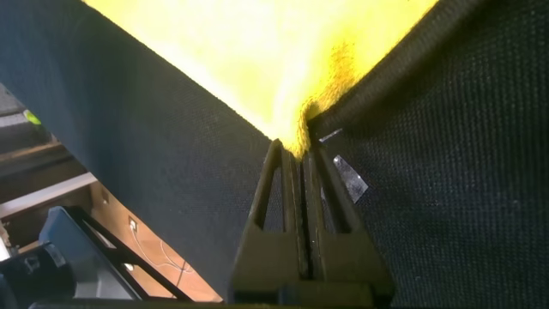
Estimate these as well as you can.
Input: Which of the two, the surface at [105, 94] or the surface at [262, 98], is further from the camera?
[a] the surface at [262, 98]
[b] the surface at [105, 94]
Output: [b] the surface at [105, 94]
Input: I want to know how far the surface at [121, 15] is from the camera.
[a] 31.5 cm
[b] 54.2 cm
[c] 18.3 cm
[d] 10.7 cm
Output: [c] 18.3 cm
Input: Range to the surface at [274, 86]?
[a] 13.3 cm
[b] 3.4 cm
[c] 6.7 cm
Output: [a] 13.3 cm
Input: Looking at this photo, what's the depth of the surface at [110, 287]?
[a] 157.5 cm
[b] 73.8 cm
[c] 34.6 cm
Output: [c] 34.6 cm
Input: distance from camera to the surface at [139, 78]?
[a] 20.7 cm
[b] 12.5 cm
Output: [a] 20.7 cm
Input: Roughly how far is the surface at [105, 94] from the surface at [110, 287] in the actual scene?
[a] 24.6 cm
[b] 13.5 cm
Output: [a] 24.6 cm
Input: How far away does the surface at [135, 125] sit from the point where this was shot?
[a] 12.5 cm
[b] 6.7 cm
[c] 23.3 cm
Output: [c] 23.3 cm
